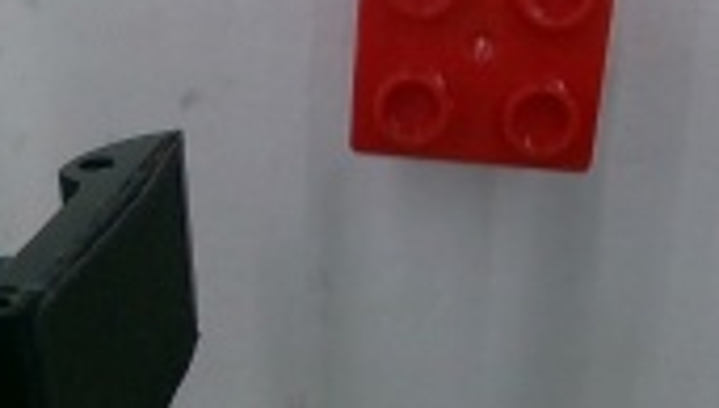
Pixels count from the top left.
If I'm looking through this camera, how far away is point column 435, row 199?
6 inches.

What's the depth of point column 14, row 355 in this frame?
3 inches.

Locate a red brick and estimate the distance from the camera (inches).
column 485, row 35, 4 inches

